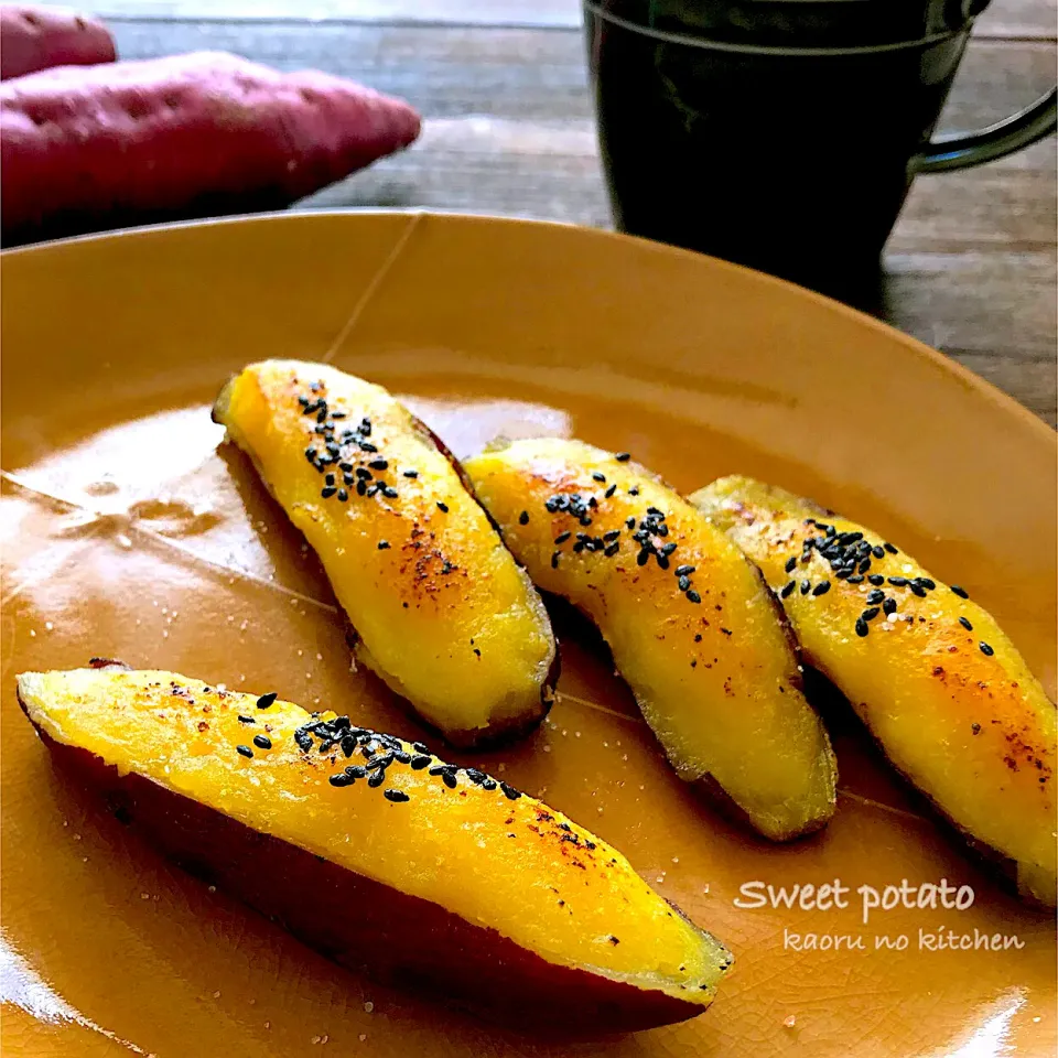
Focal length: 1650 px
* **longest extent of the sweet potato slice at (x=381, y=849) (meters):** 0.120
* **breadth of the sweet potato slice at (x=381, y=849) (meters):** 0.036
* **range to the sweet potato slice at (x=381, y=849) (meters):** 0.259
